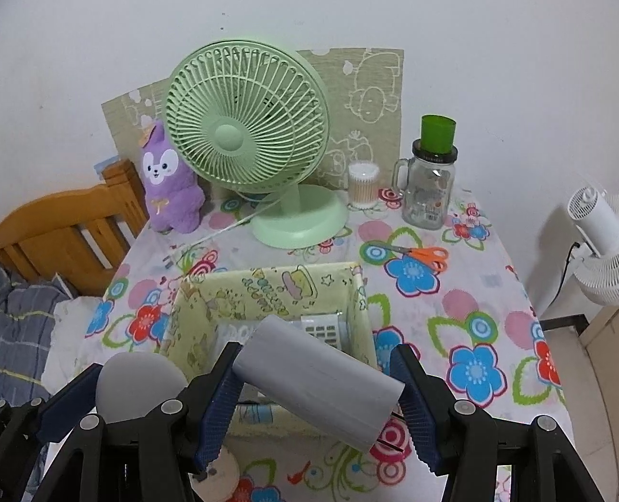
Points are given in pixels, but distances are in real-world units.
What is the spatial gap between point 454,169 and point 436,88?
17.6 cm

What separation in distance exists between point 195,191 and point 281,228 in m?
0.19

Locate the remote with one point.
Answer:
[321, 329]

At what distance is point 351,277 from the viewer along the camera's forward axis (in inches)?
11.89

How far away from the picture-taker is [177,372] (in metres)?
0.12

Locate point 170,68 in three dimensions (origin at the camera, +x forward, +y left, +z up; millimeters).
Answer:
(427, 258, 343)

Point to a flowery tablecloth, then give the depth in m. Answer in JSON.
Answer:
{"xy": [474, 315], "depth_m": 0.345}

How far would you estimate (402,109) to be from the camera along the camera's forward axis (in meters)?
0.48

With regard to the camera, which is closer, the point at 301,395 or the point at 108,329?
the point at 301,395

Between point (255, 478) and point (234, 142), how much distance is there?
0.36 meters

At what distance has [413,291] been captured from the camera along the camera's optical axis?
0.39 m

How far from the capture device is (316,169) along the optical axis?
580 millimetres

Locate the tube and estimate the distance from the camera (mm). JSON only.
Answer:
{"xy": [318, 384], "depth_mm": 88}

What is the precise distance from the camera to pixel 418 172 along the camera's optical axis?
0.42 meters

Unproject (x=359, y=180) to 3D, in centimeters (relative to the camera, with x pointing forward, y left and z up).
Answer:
(49.8, -8.6, 12.3)

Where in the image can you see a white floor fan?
(617, 243)

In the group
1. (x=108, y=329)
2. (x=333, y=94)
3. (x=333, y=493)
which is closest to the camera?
(x=333, y=493)

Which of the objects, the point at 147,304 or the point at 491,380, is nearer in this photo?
the point at 491,380

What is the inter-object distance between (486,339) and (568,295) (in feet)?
3.21

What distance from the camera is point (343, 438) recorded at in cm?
8.0

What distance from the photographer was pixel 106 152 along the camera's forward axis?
1.759 ft
